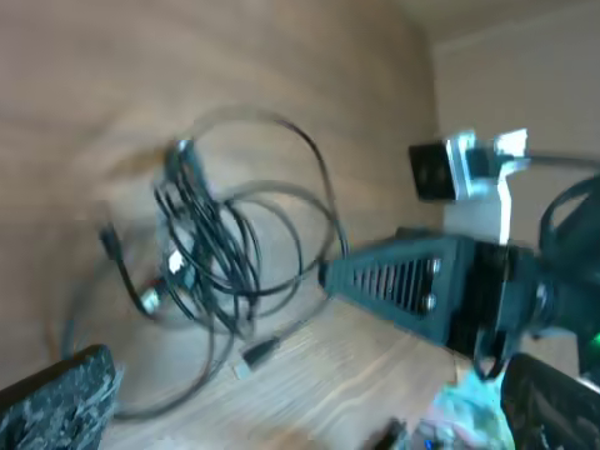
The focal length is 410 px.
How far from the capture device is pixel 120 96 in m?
0.282

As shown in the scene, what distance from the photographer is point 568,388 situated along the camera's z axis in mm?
72

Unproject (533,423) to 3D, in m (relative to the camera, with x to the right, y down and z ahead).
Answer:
(0.048, 0.041, 0.082)

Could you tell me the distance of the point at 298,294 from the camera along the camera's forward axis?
43.9 centimetres

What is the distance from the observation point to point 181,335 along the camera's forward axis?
0.312 m

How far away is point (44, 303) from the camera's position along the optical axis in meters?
0.234

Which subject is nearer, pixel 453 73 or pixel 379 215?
pixel 379 215

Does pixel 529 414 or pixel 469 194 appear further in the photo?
pixel 469 194

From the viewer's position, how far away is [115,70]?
11.01 inches

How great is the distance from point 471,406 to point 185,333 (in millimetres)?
2545

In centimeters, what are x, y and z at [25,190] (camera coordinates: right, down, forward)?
(-15.3, -1.9, 23.0)

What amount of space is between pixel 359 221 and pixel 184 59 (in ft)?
1.069

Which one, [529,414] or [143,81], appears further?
[143,81]

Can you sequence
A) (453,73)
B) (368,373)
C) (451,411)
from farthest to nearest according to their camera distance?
1. (451,411)
2. (453,73)
3. (368,373)

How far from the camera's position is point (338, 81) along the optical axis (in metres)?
0.546

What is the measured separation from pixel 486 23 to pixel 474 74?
0.344 feet

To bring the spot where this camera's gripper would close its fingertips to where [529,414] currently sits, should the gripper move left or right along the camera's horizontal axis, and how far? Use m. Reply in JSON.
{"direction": "right", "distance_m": 0.046}

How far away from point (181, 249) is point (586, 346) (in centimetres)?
29.5

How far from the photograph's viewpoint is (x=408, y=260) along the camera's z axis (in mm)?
224

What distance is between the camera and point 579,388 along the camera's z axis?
7.1 cm

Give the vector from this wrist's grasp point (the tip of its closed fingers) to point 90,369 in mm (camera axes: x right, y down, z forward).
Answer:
(-46, -4, -9)

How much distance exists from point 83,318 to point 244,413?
0.579ft

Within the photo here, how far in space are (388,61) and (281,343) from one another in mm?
525

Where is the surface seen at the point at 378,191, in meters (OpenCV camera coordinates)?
(0.123, -0.052, 0.631)

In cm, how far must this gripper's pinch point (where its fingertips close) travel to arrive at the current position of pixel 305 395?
37.5

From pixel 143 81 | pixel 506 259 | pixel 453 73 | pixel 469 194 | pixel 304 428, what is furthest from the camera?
pixel 453 73

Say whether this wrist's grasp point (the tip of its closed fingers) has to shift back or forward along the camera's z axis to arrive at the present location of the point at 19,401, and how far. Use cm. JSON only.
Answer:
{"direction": "back", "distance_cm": 2.8}
